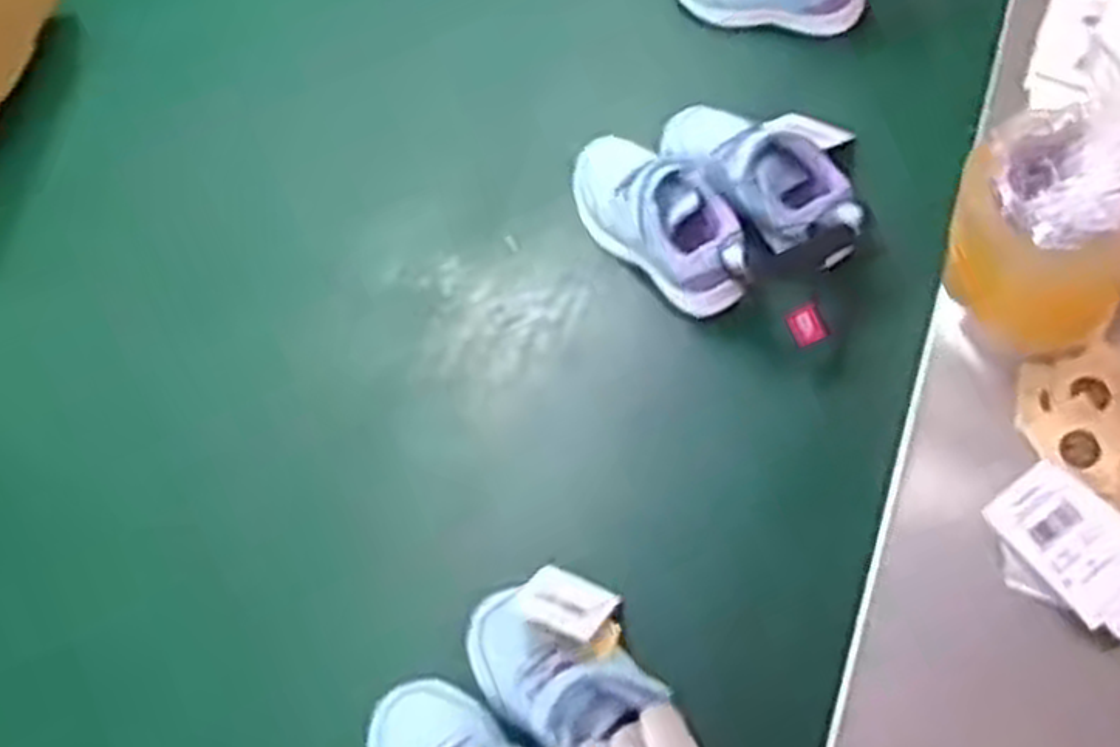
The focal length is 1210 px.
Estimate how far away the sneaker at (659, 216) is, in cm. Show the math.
Edge pixels: (578, 154), (746, 295)
True size across the line of sight: about 15.0 cm
Size in the image = sqrt((746 - 578)^2 + (295 - 154)^2) = 219 px
Depth = focal length * true size / size in the image = 1210 * 15.0 / 219 = 82.9 cm
